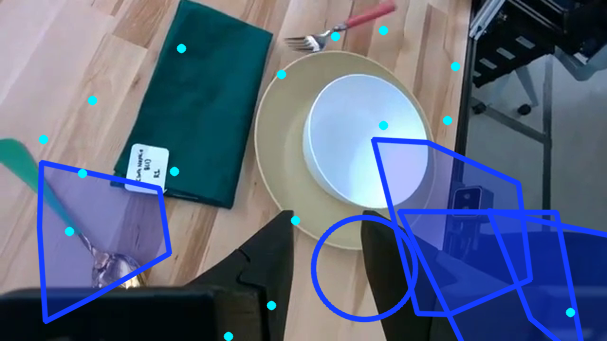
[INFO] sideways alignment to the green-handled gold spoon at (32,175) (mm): 268 to the left
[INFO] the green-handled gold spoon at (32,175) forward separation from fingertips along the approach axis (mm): 171
